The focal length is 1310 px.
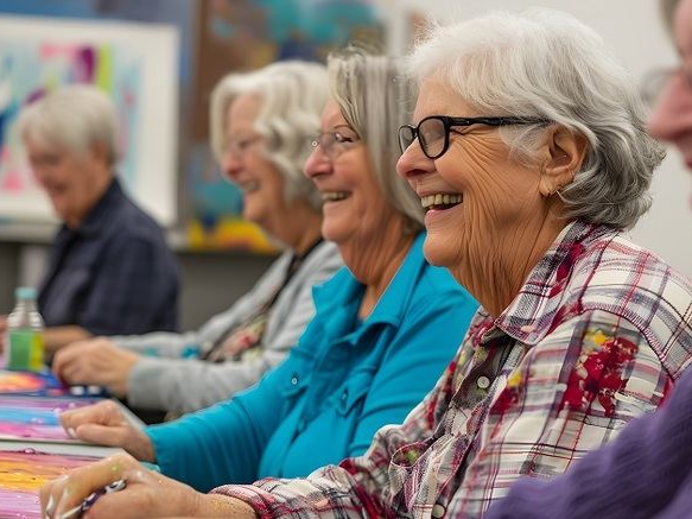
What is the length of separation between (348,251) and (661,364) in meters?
1.09

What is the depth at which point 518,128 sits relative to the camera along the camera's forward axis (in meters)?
1.73

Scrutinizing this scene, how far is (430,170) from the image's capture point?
1.88 meters

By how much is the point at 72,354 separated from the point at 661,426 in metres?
2.47

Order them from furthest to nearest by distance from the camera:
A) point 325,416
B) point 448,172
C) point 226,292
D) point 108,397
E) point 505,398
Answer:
point 226,292, point 108,397, point 325,416, point 448,172, point 505,398

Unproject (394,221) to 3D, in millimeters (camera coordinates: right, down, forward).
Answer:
(90, -71, 2431)

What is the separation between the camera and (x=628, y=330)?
1.41m

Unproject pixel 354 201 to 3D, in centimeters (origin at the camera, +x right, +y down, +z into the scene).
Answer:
(2, -11, 247)

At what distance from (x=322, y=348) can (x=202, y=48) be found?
3403mm

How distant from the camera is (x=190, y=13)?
5581 millimetres

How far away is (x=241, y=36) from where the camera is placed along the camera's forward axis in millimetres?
5609

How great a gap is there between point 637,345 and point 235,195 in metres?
4.32

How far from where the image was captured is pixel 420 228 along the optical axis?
7.94 ft

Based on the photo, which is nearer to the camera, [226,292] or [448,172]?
[448,172]

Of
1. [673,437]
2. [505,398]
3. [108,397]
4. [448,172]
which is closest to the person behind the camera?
[673,437]

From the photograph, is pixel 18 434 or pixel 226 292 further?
pixel 226 292

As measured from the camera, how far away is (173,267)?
442cm

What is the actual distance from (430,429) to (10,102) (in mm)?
4354

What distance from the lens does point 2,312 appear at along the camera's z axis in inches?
223

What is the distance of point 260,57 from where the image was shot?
5635 mm

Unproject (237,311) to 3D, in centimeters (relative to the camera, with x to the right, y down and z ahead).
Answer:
(-31, 15, 382)

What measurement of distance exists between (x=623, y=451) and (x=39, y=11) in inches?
195

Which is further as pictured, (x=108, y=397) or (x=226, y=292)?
(x=226, y=292)
